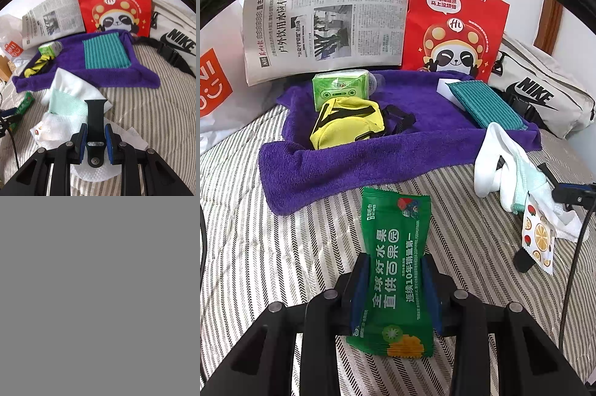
> depth of the black watch strap near x=95, y=118
Answer in a sentence.
In camera coordinates, the black watch strap near x=95, y=118 has a depth of 119 mm.
> Could you tell me how far apart the black watch strap near x=95, y=118 and the spot at x=89, y=99 really are? Answer in a sentence.
The distance from the black watch strap near x=95, y=118 to the spot at x=89, y=99 is 29 mm.
> Tell me how far into the scene the spot at x=53, y=136 sits, measured from the camera. Answer in a sentence.
Looking through the camera, the spot at x=53, y=136 is about 112 mm away.
